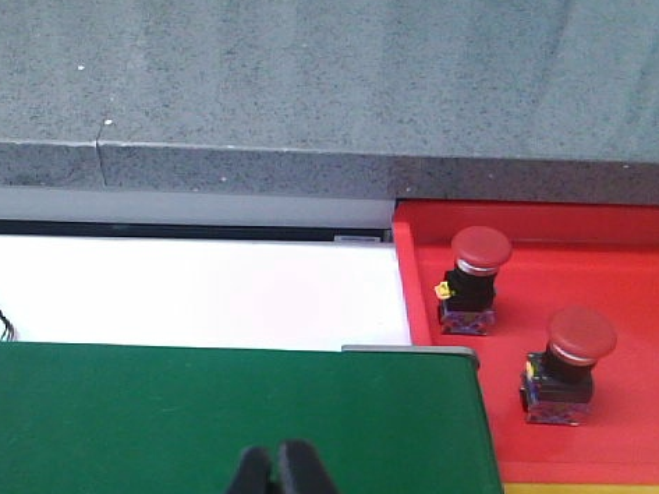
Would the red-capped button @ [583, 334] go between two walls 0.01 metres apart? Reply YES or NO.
NO.
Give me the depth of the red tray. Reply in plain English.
The camera's distance to the red tray comes out to 0.542 metres.
